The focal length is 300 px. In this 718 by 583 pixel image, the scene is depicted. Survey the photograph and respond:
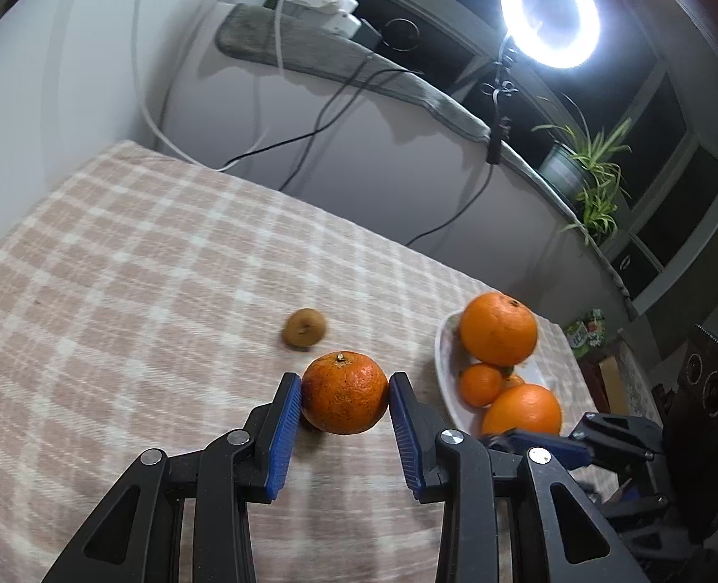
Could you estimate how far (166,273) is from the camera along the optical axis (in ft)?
0.56

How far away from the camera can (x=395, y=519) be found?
0.14 meters

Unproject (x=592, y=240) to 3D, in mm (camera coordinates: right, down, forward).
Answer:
(587, -135, 572)

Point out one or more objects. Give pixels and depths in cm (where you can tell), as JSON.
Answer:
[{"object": "mottled orange mandarin", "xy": [344, 393], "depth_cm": 11.4}, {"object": "small brown round fruit", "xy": [303, 327], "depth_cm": 18.4}, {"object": "glowing ring light", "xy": [551, 23]}]

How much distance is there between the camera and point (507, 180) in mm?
470

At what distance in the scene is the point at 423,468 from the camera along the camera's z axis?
70 millimetres

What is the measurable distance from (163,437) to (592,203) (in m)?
0.66

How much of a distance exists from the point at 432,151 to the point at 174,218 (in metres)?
0.39

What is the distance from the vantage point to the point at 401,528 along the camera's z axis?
134mm

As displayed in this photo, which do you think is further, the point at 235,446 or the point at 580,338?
the point at 580,338

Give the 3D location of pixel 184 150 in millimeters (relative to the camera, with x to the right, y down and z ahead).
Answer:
(-274, -229, 378)

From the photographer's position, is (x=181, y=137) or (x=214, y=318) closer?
(x=214, y=318)

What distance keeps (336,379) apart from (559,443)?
0.12m

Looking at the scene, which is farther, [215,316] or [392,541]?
[215,316]

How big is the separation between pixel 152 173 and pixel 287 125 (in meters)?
0.23

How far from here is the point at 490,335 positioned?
0.21 meters

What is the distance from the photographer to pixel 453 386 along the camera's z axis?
0.762 ft

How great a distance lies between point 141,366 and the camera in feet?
0.41
